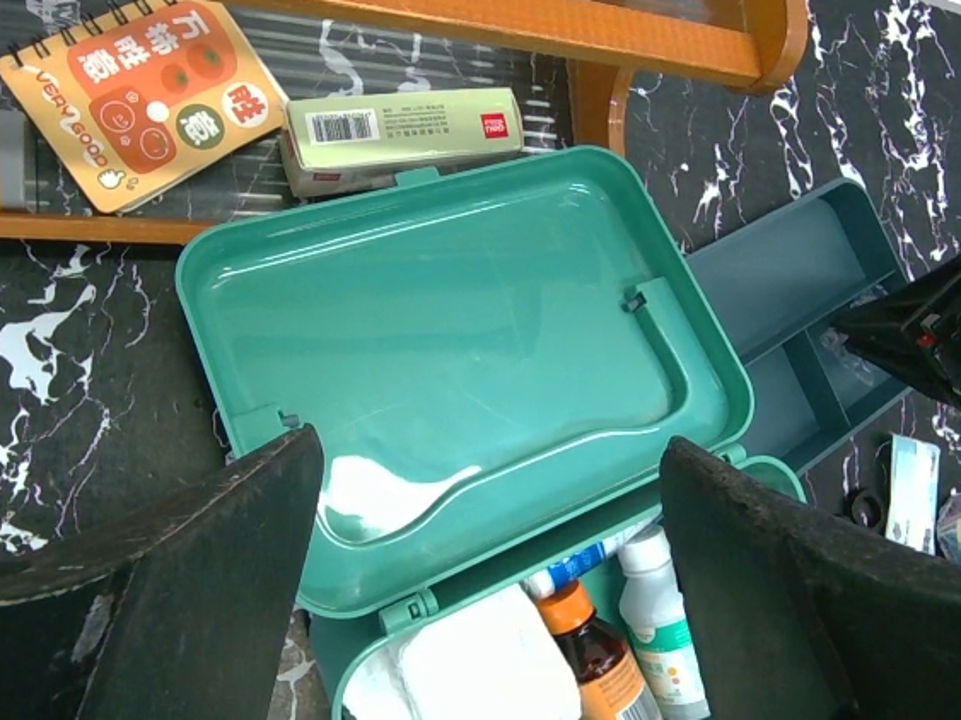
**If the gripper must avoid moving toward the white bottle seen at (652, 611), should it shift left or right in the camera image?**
left

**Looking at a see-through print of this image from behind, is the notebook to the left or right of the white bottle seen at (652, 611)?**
right

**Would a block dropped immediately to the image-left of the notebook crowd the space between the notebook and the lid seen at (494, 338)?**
no

